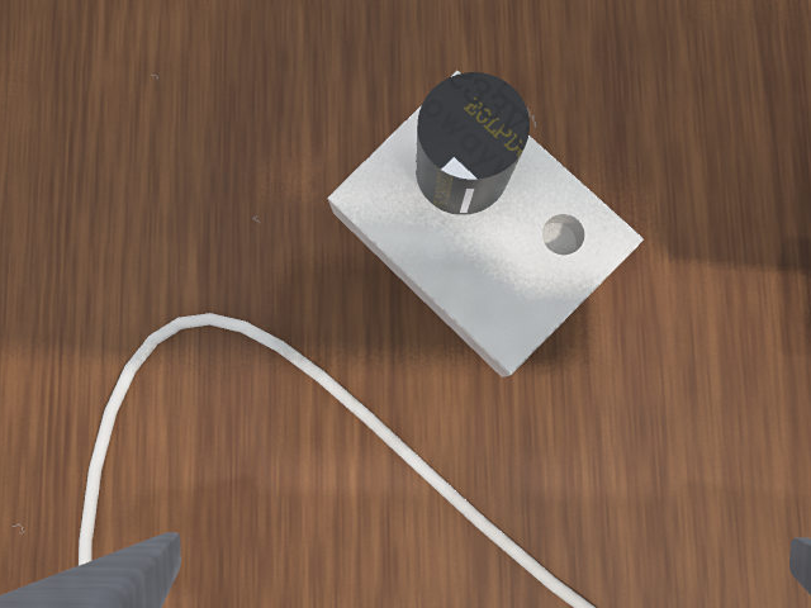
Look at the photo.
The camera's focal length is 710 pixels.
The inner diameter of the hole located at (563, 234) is 11 millimeters.
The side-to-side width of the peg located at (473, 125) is 26 millimeters.
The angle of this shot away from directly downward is 7 deg.
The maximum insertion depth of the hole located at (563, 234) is 10 millimeters.
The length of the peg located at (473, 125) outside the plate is 33 millimeters.
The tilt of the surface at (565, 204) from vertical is 90 deg.
